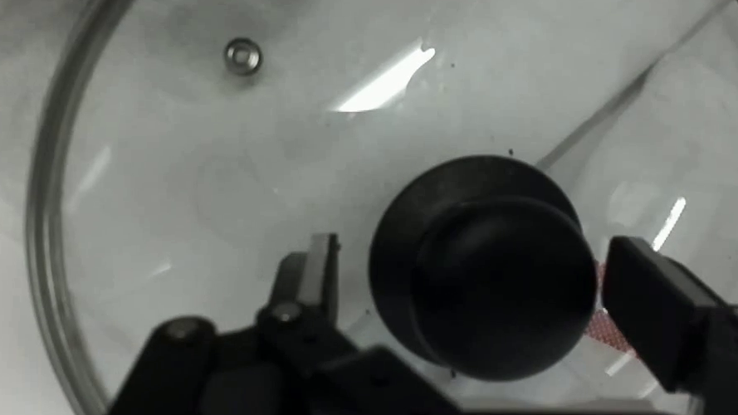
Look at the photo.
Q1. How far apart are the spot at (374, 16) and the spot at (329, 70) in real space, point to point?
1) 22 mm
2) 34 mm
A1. 1

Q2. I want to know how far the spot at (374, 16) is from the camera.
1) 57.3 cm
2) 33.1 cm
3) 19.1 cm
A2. 3

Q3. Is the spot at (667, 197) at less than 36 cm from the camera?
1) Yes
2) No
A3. 1

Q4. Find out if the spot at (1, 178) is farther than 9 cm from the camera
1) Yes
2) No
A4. 1

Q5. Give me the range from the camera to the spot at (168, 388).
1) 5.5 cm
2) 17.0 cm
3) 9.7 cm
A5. 3

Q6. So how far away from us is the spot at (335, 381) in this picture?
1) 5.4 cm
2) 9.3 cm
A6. 2

